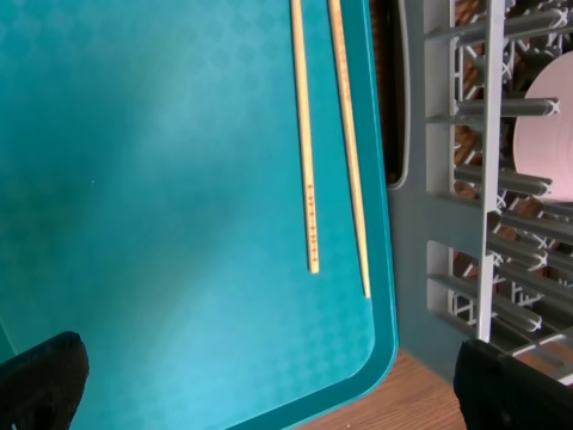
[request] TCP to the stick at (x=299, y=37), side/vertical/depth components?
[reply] Shift 1.9 cm right, 6.5 cm up and 22.0 cm forward.
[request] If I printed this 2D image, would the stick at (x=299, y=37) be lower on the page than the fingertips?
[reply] No.
